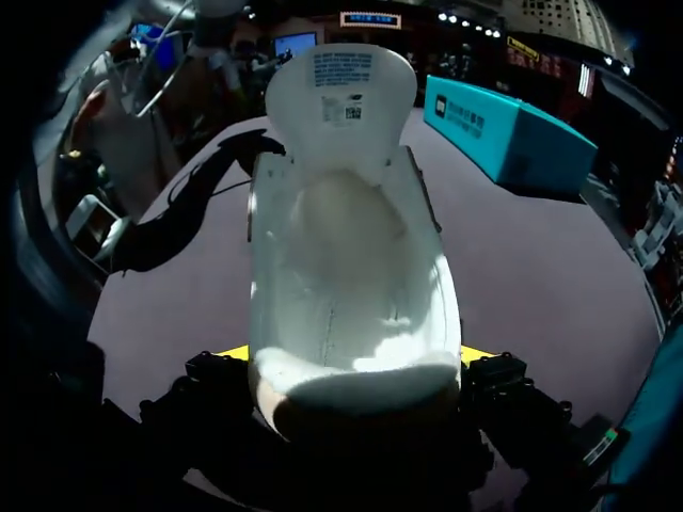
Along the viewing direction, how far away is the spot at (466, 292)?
I'd estimate 0.179 meters.
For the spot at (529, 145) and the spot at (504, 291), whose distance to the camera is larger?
The spot at (529, 145) is deeper.
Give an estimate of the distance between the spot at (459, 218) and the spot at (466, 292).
They're about 0.105 meters apart.
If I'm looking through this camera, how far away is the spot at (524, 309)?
Looks like 0.164 meters.
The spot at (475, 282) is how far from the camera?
Roughly 0.186 meters from the viewpoint.
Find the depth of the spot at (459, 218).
I'd say 0.243 meters.
